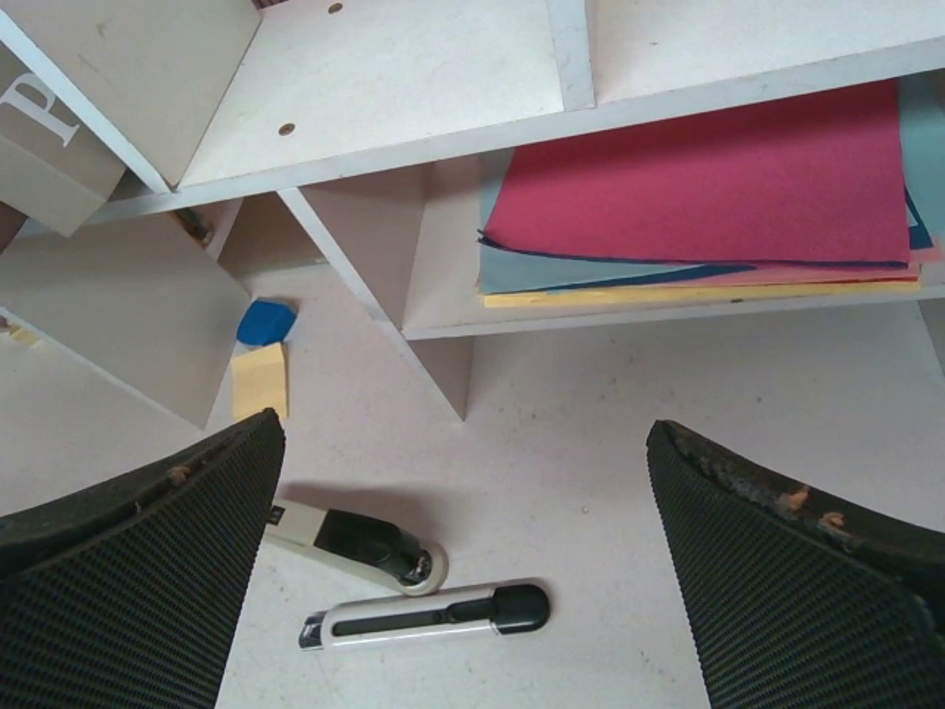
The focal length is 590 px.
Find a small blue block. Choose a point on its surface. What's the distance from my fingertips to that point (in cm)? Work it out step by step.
Where the fingertips would meet: at (464, 429), depth ≈ 14.9 cm
Small blue block: at (267, 321), depth ≈ 54.0 cm
Ahead = object depth - fingertip depth = 54.0 - 14.9 = 39.1 cm
Right of the fingertips ≈ -18.6 cm
Down from the fingertips ≈ -5.4 cm
Straight-line distance = sqrt(ahead^2 + right^2 + down^2) = sqrt(39.1^2 + (-18.6)^2 + (-5.4)^2) = 43.6 cm
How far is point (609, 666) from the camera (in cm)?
33.1
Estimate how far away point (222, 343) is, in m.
0.541
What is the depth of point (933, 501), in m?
0.325
